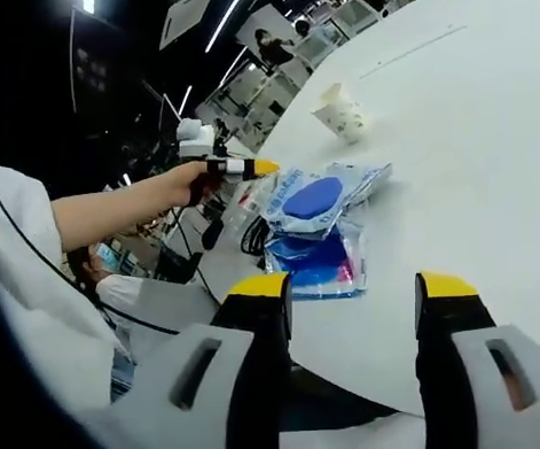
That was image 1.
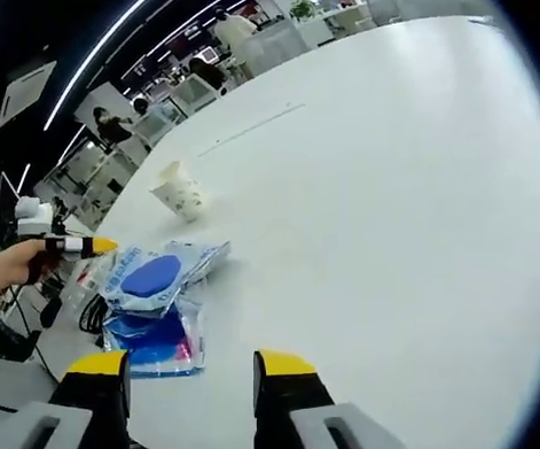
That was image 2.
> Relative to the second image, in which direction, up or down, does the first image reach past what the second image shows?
down
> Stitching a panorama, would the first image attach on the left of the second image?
yes
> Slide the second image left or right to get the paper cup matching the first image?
right
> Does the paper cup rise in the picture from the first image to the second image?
no
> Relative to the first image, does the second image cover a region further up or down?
up
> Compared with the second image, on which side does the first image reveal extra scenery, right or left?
left
